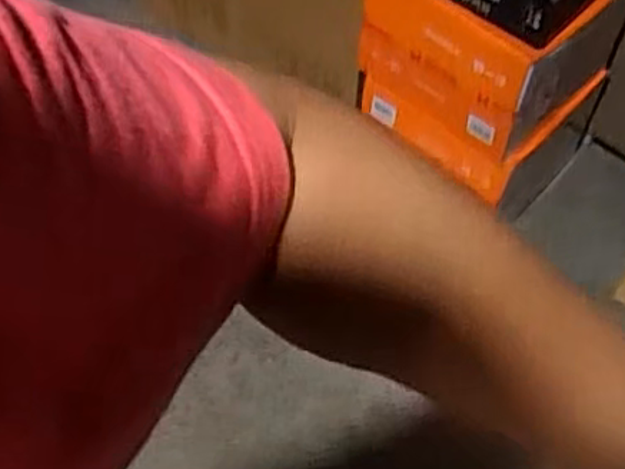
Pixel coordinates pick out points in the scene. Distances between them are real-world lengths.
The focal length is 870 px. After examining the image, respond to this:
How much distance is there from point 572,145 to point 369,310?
1803mm

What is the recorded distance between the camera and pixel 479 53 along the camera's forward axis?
1.47 m

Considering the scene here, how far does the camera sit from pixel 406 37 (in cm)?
161.0

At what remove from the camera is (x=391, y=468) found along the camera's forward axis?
131.7 cm

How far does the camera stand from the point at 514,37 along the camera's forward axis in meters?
1.43

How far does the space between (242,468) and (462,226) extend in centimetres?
113.1

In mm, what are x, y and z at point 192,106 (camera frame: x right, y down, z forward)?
(-34, -36, 259)

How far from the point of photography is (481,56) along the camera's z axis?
147.1 cm

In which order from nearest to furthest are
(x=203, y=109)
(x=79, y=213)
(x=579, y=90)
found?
(x=79, y=213), (x=203, y=109), (x=579, y=90)

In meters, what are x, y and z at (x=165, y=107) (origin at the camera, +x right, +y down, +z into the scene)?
(-0.041, -0.034, 0.249)

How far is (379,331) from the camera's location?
0.31m

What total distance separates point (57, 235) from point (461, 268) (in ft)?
0.47

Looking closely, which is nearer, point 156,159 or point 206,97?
point 156,159

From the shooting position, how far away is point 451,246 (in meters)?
0.29

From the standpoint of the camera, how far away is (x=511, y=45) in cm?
145.3

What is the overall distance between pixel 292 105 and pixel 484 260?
0.278ft

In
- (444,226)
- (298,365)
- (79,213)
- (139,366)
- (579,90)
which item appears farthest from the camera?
(579,90)

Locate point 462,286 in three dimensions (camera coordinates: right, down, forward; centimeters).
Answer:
(5.1, 1.8, 29.6)

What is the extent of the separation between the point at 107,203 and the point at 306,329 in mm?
114

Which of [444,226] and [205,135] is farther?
[444,226]

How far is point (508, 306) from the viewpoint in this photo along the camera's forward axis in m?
0.30
